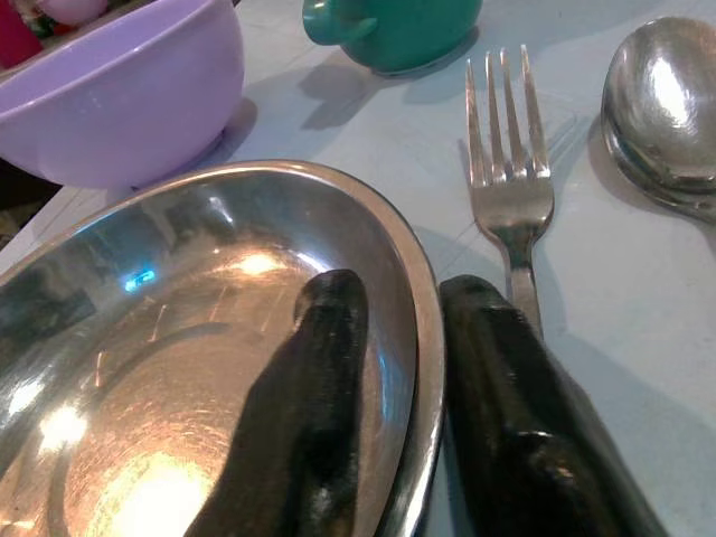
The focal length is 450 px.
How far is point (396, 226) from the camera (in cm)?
10.9
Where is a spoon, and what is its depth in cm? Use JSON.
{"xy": [660, 86], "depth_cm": 11.5}
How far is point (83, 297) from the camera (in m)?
0.169
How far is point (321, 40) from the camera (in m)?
0.193
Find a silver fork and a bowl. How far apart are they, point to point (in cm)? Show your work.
Silver fork: at (510, 192), depth ≈ 13.2 cm
Bowl: at (128, 103), depth ≈ 18.0 cm
Difference across the image ≈ 14.3 cm
Depth difference = 18.0 - 13.2 = 4.8 cm
Total distance = sqrt(difference across the image^2 + depth difference^2) = sqrt(14.3^2 + 4.8^2) = 15.1 cm
